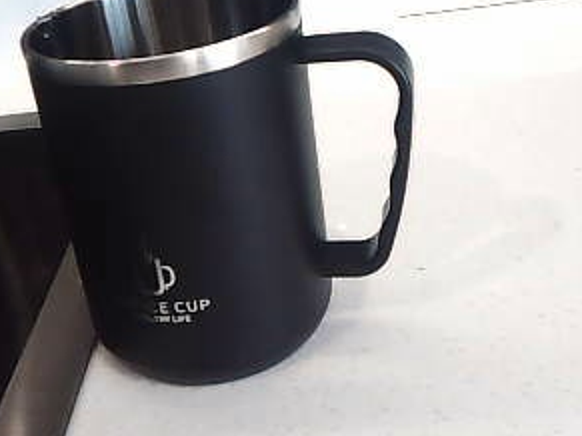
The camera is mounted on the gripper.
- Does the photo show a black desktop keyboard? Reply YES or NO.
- NO
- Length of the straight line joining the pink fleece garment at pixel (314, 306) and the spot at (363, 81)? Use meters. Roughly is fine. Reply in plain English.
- I'd need a view that shows the pink fleece garment, and this one doesn't.
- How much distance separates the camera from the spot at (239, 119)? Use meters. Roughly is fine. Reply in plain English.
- 0.25 m from the camera.
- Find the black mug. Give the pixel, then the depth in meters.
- (187, 201), 0.25 m
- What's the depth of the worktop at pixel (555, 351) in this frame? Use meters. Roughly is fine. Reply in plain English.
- It's about 0.29 m away.
